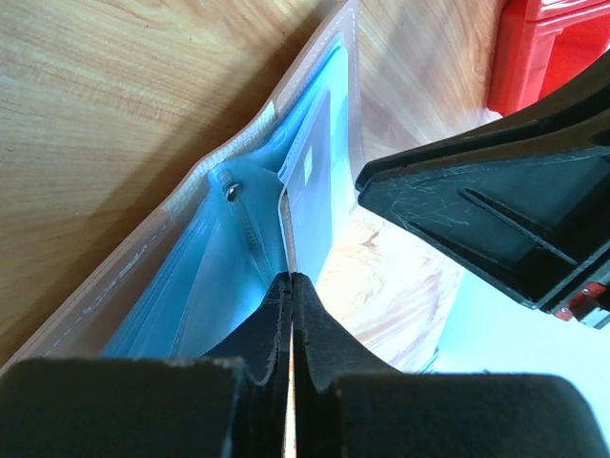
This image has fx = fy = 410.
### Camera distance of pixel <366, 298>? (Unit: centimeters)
Close to 29.4cm.

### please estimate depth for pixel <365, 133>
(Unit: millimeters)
Looks like 205mm.

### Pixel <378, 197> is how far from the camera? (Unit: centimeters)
Maybe 15.4cm.

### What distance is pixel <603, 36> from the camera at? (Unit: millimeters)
Its depth is about 421mm.

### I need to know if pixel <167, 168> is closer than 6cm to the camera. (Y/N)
N

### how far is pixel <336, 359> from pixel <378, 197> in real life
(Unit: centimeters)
approx 8.8cm

